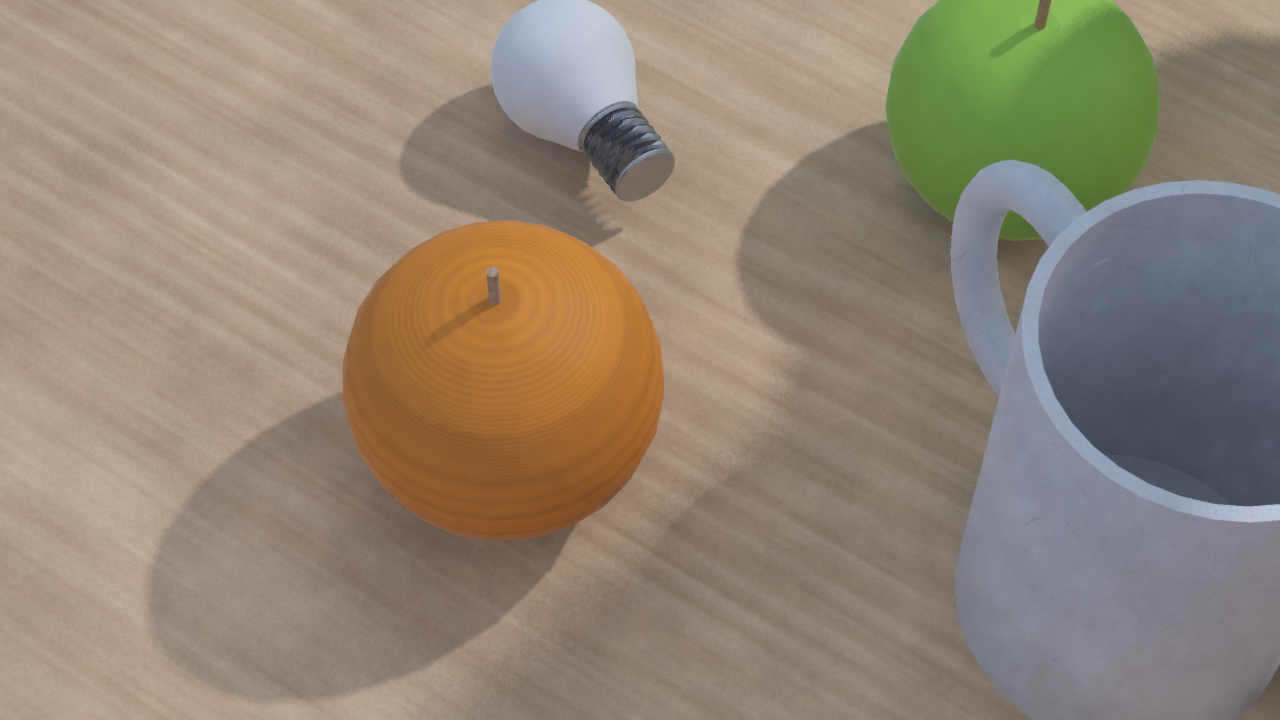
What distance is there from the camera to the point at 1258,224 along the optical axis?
42.6 centimetres

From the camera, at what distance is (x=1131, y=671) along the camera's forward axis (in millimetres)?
442

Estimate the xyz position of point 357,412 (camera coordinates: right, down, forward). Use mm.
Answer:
(-58, 11, 468)

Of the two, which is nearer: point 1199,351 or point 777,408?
point 1199,351

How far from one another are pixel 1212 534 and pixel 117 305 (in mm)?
266

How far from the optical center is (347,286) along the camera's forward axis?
1.756 ft

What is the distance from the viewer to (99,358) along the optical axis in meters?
0.525

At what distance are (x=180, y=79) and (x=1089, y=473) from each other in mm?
274

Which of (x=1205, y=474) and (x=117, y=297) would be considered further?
(x=117, y=297)

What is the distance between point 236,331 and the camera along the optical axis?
1.735ft

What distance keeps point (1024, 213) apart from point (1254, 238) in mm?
43

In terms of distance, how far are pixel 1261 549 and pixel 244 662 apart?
0.704ft

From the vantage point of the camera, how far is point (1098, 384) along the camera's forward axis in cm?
47.9

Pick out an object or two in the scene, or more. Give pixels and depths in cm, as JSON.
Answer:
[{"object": "bulb", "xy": [580, 91], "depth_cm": 53.0}]

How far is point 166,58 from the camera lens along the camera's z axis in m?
0.571

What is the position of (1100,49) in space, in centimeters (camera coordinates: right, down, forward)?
(10.1, -6.8, 50.1)

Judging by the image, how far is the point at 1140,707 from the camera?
455mm

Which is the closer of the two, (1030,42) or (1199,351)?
(1199,351)
